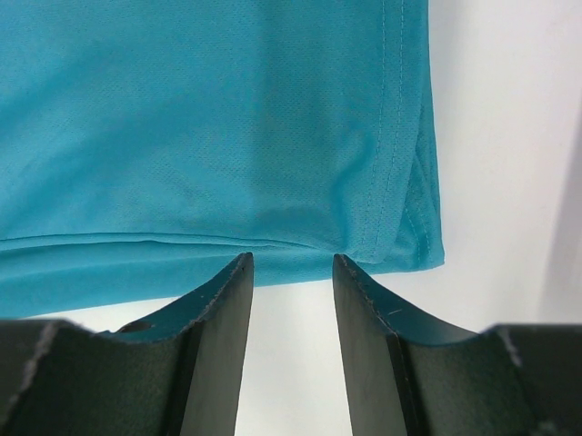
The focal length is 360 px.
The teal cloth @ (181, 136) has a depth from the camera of 20.1 centimeters.
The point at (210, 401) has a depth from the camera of 7.6 centimeters.
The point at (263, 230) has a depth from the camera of 20.4 centimeters.
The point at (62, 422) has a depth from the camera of 3.4 centimeters.
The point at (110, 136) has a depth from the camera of 20.6 centimeters.
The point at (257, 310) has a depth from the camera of 25.4 centimeters.
